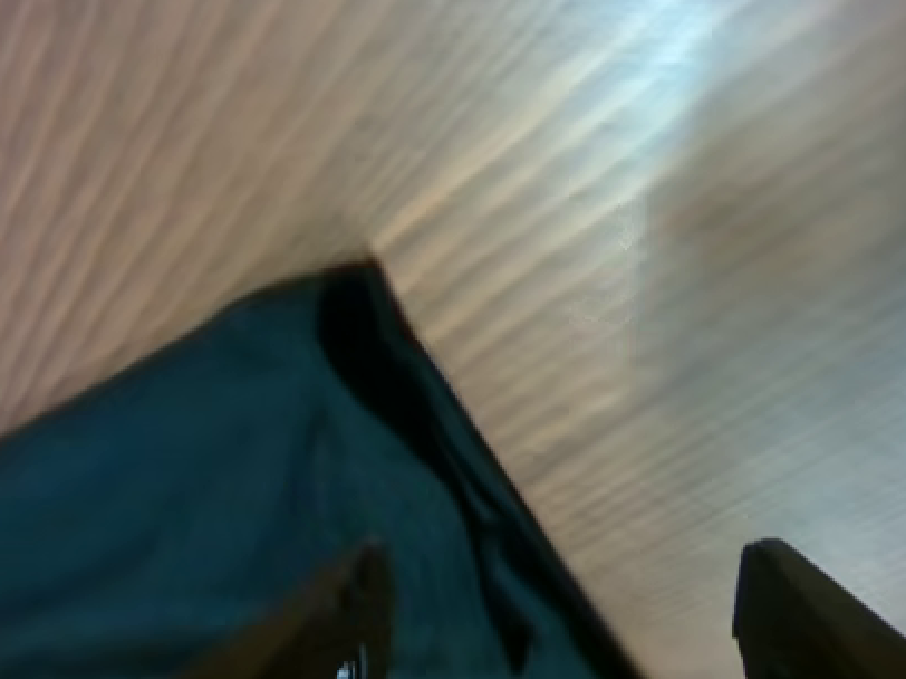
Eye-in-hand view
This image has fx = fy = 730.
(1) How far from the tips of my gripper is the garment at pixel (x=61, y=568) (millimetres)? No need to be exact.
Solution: approximately 292 millimeters
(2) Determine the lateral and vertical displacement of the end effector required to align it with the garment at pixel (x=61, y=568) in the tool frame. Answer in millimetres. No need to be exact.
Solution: left 205 millimeters; down 146 millimeters
